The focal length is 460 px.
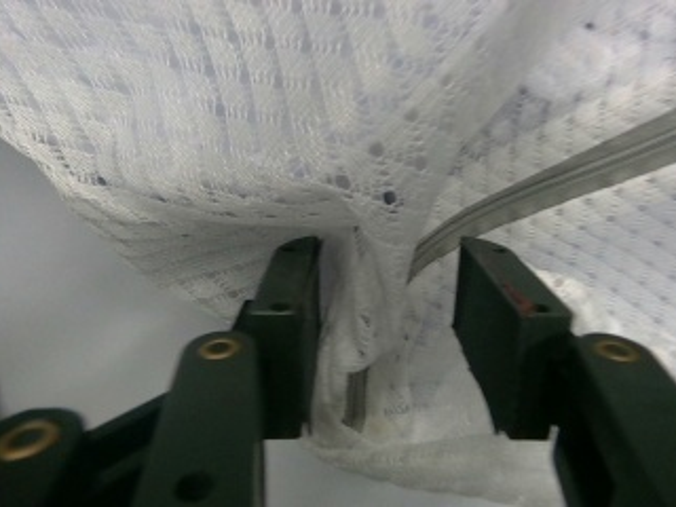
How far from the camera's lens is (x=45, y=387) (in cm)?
13.4

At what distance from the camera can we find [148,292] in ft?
0.47

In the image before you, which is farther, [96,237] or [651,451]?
[96,237]

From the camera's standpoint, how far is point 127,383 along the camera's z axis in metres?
0.14

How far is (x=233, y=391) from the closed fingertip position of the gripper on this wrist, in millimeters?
59

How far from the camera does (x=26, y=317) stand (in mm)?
139

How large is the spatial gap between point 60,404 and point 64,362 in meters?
0.01

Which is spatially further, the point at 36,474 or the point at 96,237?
the point at 96,237

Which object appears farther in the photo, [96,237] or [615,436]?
[96,237]

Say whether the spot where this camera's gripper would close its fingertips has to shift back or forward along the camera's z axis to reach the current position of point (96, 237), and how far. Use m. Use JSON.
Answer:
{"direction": "forward", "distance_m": 0.034}

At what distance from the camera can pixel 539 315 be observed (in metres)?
0.07

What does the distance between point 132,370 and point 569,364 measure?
0.390 ft

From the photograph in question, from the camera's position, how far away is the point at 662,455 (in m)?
0.05

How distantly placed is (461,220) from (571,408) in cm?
5.3

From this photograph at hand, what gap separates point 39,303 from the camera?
0.460ft

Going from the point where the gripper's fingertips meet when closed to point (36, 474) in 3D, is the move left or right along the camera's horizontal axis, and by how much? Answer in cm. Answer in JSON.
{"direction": "left", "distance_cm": 4.5}

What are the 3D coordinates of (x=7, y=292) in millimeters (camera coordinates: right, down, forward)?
(-102, 12, 141)

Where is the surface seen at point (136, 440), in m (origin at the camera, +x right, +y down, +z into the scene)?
(-0.027, 0.025, 0.062)

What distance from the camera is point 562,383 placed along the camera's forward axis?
70 mm

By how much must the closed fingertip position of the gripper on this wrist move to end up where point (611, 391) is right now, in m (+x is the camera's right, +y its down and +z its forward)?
(0.023, 0.011, -0.055)

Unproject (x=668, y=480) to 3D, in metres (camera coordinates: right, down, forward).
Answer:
(0.033, 0.023, 0.045)

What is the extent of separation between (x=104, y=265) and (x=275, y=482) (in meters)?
0.08

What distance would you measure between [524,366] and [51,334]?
134mm

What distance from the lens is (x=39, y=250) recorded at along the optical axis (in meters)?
0.14
